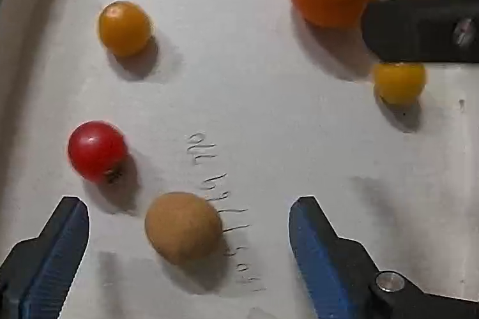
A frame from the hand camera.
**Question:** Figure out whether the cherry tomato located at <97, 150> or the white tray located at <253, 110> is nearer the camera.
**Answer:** cherry tomato

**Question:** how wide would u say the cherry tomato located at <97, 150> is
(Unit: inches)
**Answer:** 0.8

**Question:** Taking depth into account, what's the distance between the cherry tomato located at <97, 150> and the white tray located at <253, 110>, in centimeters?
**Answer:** 6.1

